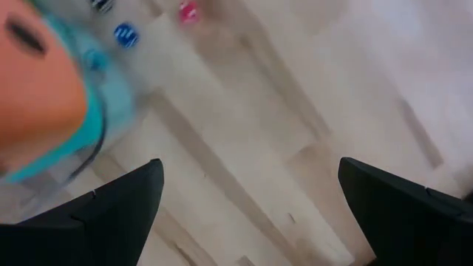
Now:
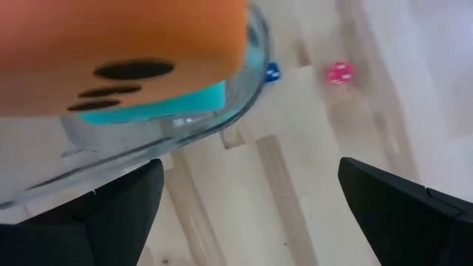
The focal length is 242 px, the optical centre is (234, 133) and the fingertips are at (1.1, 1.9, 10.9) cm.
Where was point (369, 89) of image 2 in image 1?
[223, 17]
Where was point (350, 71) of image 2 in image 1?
[195, 5]
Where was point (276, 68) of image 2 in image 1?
[127, 26]
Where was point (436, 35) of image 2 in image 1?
out of view
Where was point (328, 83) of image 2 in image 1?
[183, 23]
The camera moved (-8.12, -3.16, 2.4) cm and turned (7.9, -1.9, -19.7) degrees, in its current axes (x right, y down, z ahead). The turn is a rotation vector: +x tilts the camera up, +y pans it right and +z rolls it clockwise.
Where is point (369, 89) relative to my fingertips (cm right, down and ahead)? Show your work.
In image 1: (223, 17)
Lens distortion: small
Without the rotation = (223, 17) rotated by (-7.9, 1.9, 19.7) degrees = (263, 59)
Shift in x = 263 - 369 = -106 px
Pixels from centre = 263 - 234 = 29 px
Depth = (focal length * move right - pixels from centre * move ahead) / shift = (242 * (-8.12) - 29 * 2.4) / (-106) = (-1965.04 - 69.6) / (-106) = -2034.64 / (-106) = 19.2 cm
Right of the camera: about 10.9 cm
Down from the camera: about -3.5 cm
From the fingertips = (right, down, depth) - fingertips = (10.9, -3.5, 19.2) - (1.1, 1.9, 10.9) = (9.8, -5.4, 8.3) cm
Between the fingers? no
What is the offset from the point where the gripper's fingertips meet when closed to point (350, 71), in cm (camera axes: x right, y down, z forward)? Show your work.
In image 1: (195, 5)
Lens distortion: small
Without the rotation = (195, 5) rotated by (-7.9, 1.9, 19.7) degrees = (242, 41)
Shift in x = 242 - 350 = -108 px
Pixels from centre = 242 - 234 = 8 px
Depth = (focal length * move right - pixels from centre * move ahead) / shift = (242 * (-8.12) - 8 * 2.4) / (-108) = (-1965.04 - 19.2) / (-108) = -1984.24 / (-108) = 18.4 cm
Right of the camera = (x - centre x) * depth / focal length = (350 - 234) * 18.4 / 242 = 8.8 cm
Down from the camera = (y - centre y) * depth / focal length = (71 - 133) * 18.4 / 242 = -4.7 cm
From the fingertips = (right, down, depth) - fingertips = (8.8, -4.7, 18.4) - (1.1, 1.9, 10.9) = (7.7, -6.6, 7.5) cm
Between the fingers? no
